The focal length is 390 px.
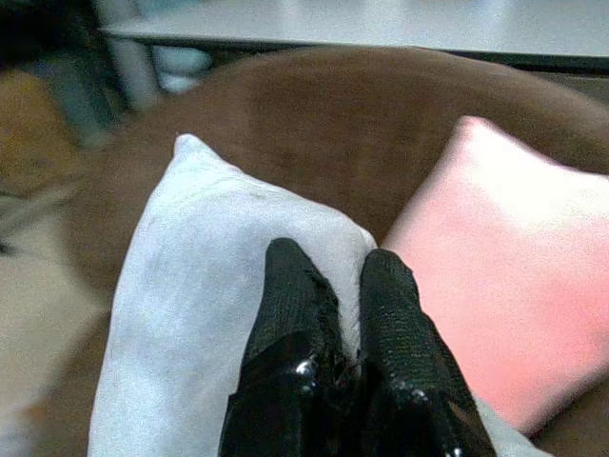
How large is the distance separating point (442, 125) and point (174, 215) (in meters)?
0.47

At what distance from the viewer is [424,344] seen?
0.06 metres

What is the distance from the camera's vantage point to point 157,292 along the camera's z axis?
0.13m

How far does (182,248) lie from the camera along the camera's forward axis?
0.416 feet

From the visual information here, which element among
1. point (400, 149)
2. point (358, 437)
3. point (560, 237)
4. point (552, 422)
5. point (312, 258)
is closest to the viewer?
point (358, 437)

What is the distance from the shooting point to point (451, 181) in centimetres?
43.9

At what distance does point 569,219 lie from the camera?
1.054 ft

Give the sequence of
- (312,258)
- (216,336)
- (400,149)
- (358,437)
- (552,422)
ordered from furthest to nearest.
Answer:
(400,149), (552,422), (216,336), (312,258), (358,437)

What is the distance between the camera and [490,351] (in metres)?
0.35

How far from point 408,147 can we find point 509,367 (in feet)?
1.01

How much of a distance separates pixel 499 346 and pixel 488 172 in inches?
6.80

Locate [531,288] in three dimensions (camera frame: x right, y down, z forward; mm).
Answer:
(193, 54, 330)

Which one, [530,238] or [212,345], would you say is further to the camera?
[530,238]

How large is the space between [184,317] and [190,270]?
1.5 centimetres

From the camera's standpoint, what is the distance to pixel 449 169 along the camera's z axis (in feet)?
1.49

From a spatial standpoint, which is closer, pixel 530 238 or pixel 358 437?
pixel 358 437

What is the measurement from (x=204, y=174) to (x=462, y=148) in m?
0.37

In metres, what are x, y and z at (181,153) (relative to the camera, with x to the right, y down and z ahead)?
(-0.068, -0.039, 0.212)

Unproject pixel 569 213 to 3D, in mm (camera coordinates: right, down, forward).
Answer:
(221, -10, 323)

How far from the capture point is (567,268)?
31.6 centimetres

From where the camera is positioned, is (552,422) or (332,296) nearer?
(332,296)

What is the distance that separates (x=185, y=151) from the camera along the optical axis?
0.21 m

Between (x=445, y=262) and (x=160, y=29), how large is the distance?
82.8 centimetres
